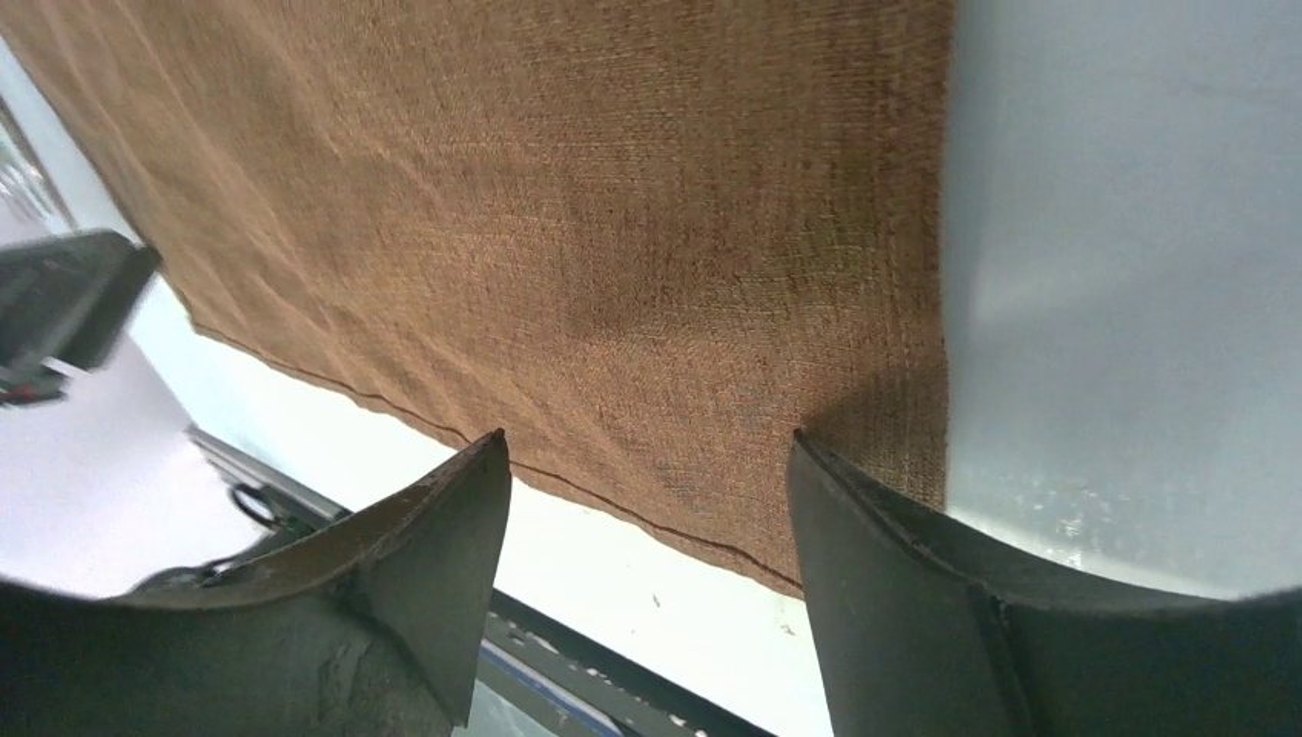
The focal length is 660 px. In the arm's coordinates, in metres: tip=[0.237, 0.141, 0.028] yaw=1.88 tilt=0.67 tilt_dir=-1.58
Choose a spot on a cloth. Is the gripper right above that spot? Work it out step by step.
Cloth: pixel (548, 218)
Where the gripper would land: (694, 400)
Gap right in the picture: about -0.042 m
Gap up in the picture: about 0.036 m
Picture right, in the arm's axes = (cos(yaw), sin(yaw)) = (cos(1.88), sin(1.88)) = (-0.304, 0.953)
Picture up, in the arm's axes = (-sin(yaw), cos(yaw)) = (-0.953, -0.304)
Move = gap right * picture right + gap up * picture up = -0.042 * (-0.304, 0.953) + 0.036 * (-0.953, -0.304) = (-0.022, -0.051) m
Target = tip + move = (0.237, 0.141) + (-0.022, -0.051) = (0.215, 0.090) m
Length of the move = sqrt((-0.022)^2 + (-0.051)^2) = 0.056 m
Lined up (within 0.02 m)? 0.056 >= 0.02, so no
